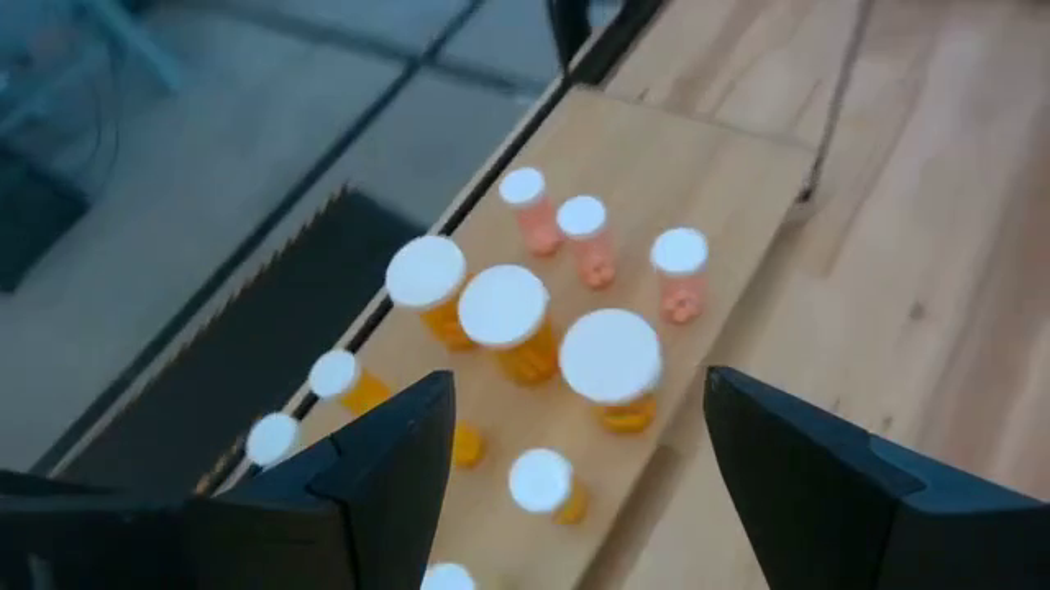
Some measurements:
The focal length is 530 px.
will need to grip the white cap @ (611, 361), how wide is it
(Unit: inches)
Around 1.8 in.

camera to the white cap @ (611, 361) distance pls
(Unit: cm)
Around 24.1 cm.

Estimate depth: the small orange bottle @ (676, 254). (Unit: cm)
Around 26.6 cm.

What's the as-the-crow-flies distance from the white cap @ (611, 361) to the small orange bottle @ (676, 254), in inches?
Around 2.6 in.

